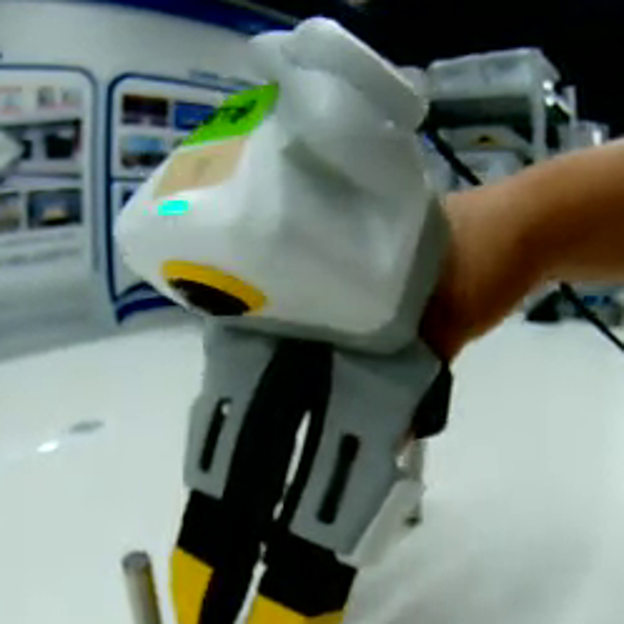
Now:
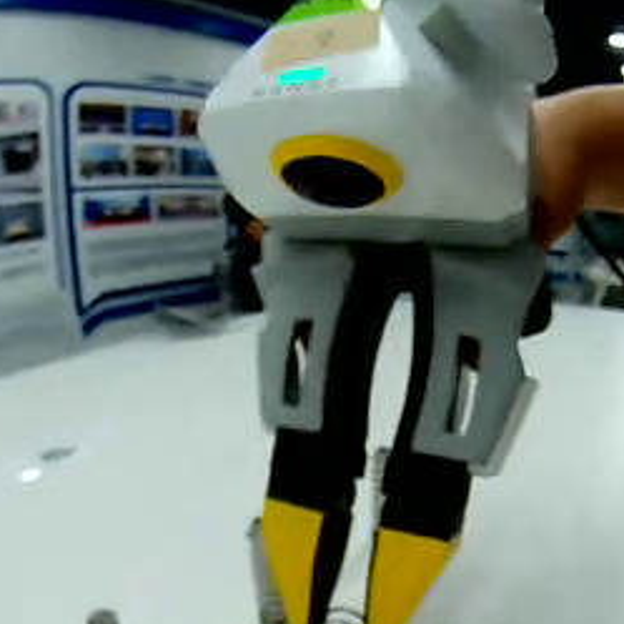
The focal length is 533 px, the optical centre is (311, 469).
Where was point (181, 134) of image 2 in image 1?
hidden
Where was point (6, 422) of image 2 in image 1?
[33, 398]
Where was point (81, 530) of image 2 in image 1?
[103, 501]
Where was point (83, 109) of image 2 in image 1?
[127, 99]
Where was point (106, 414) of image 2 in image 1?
[133, 397]
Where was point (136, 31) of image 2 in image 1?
[184, 26]
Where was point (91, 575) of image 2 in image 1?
[110, 543]
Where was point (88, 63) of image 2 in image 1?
[134, 55]
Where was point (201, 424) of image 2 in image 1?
hidden
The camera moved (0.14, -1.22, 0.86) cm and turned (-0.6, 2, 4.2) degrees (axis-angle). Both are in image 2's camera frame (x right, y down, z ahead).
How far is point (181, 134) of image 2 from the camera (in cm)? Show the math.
In image 1: hidden, so can't triangulate
Estimated depth ≈ 224.8 cm
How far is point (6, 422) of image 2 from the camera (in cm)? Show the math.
In image 1: (33, 398)
Lens distortion: too large to triangulate
Estimated depth ≈ 62.0 cm
